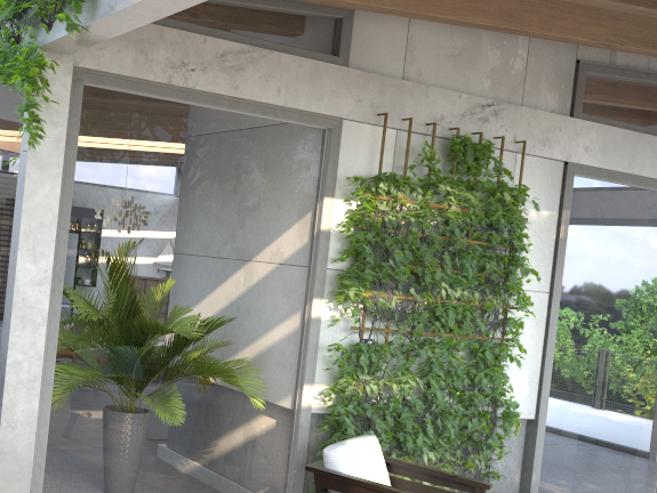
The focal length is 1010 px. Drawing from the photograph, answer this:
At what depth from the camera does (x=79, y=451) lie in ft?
18.7

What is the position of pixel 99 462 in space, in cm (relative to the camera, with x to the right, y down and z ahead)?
(-133, 126, 576)

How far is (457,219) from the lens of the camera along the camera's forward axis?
688 centimetres

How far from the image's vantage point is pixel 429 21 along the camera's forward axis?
643 centimetres

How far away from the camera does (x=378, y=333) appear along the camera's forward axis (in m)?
6.80

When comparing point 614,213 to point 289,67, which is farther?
point 614,213

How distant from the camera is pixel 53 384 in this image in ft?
18.2

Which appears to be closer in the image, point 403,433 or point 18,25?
point 18,25

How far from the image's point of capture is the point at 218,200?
613cm

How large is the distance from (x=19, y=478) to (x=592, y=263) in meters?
4.58

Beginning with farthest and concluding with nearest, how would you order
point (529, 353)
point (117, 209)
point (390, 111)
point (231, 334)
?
point (529, 353)
point (390, 111)
point (231, 334)
point (117, 209)

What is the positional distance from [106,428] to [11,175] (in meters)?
1.63

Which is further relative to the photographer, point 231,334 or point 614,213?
point 614,213

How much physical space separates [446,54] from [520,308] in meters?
1.82

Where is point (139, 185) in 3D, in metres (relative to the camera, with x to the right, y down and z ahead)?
(-1.10, -0.36, 5.84)

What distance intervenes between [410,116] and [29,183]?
8.65 feet

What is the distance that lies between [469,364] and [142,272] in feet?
8.36

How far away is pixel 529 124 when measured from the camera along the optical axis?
7.42 metres

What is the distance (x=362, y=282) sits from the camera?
6.51m

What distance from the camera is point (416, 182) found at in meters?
6.66

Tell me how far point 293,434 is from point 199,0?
127 inches

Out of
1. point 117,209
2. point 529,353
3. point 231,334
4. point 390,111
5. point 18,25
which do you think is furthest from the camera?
point 529,353

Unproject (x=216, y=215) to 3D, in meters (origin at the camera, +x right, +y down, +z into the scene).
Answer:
(-0.68, -0.19, 6.13)
